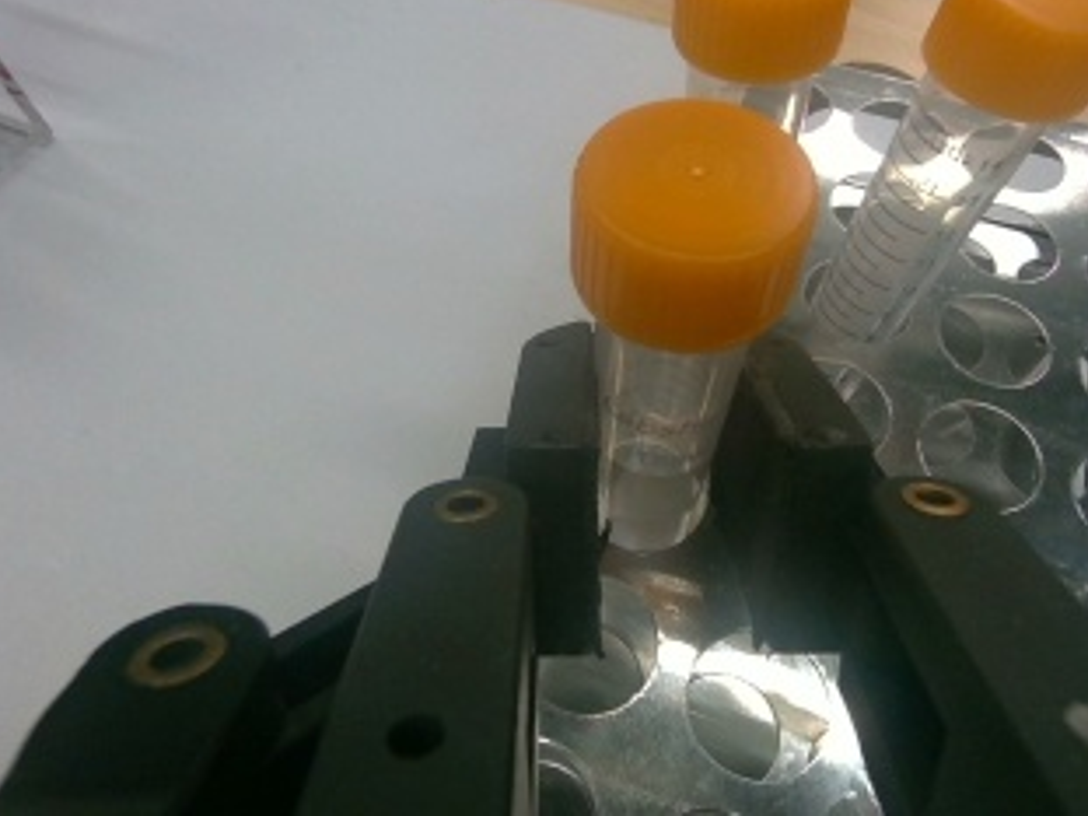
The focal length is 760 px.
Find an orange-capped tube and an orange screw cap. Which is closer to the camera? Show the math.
Orange-capped tube: at (697, 187), depth ≈ 5.7 cm
Orange screw cap: at (757, 22), depth ≈ 8.3 cm
Comparison: 5.7 < 8.3
Answer: orange-capped tube
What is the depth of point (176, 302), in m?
0.218
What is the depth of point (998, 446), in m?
0.118
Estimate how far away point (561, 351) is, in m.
0.091
